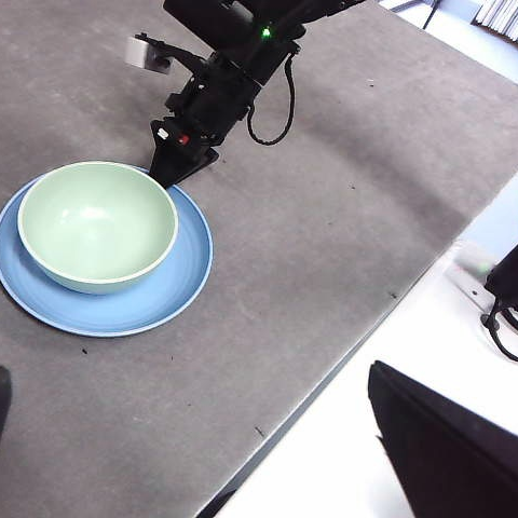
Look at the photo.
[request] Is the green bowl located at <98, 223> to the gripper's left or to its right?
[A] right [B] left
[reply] B
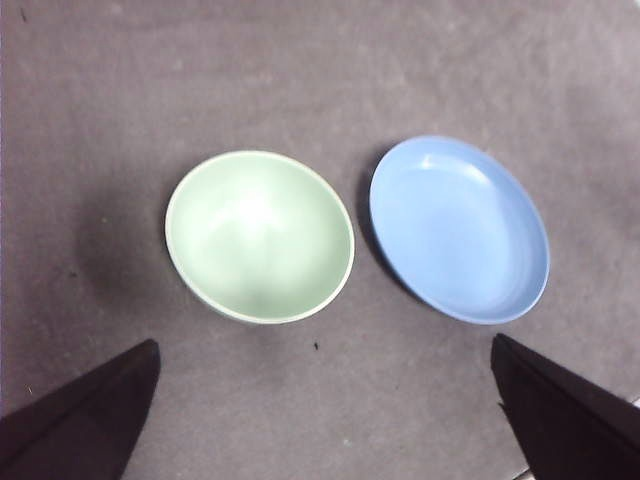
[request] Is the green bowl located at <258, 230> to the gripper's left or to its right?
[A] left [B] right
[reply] A
